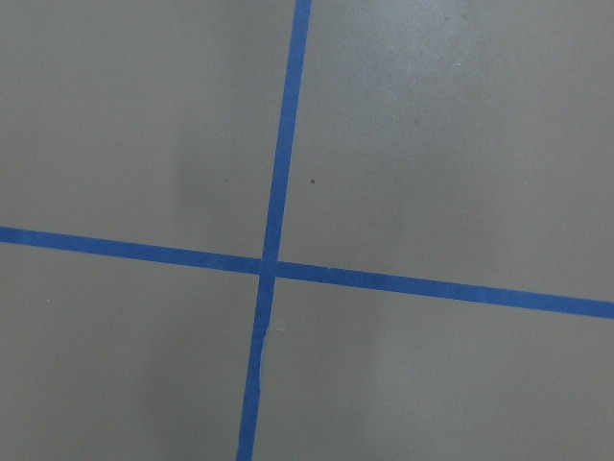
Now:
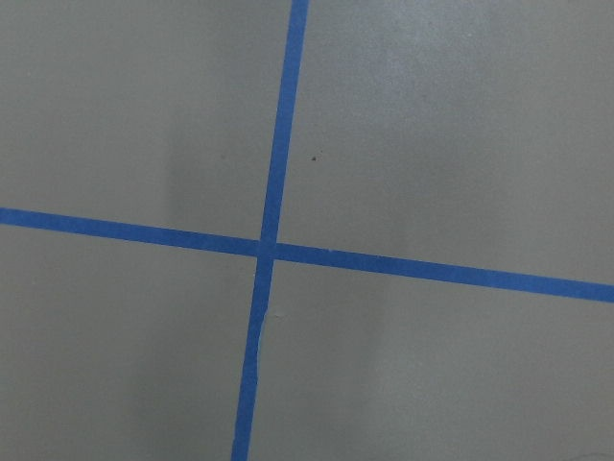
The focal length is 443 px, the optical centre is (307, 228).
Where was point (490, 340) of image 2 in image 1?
[482, 353]
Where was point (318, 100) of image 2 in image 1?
[316, 126]
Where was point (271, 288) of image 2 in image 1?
[273, 304]
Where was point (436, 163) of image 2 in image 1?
[428, 185]
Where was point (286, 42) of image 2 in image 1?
[286, 72]
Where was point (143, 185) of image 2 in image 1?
[152, 207]
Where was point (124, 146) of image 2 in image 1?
[134, 170]
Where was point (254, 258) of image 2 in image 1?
[257, 276]
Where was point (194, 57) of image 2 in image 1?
[199, 86]
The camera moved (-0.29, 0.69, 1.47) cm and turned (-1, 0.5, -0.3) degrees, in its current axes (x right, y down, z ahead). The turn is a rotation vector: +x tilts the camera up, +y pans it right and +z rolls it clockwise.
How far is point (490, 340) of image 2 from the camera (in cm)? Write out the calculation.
In image 1: (482, 353)
Lens distortion: small
With the camera's turn undone = (482, 353) rotated by (1, -0.5, 0.3) degrees = (476, 345)
Shift in x = 476 − 490 = -14 px
Pixels from centre = 476 − 307 = 169 px
Depth = (focal length × move right − pixels from centre × move ahead) / shift = (443 × (-0.29) − 169 × 1.47) / (-14) = (-128.47 − 248.43) / (-14) = -376.9 / (-14) = 26.9 cm
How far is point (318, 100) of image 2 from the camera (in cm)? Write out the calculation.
In image 1: (316, 126)
Lens distortion: small
With the camera's turn undone = (316, 126) rotated by (1, -0.5, 0.3) degrees = (313, 118)
Shift in y = 118 − 100 = 18 px
Pixels from centre = 118 − 228 = -110 px
Depth = (focal length × move down − pixels from centre × move ahead) / shift = (443 × 0.69 − (-110) × 1.47) / 18 = (305.67 − (-161.7)) / 18 = 467.37 / 18 = 26.0 cm
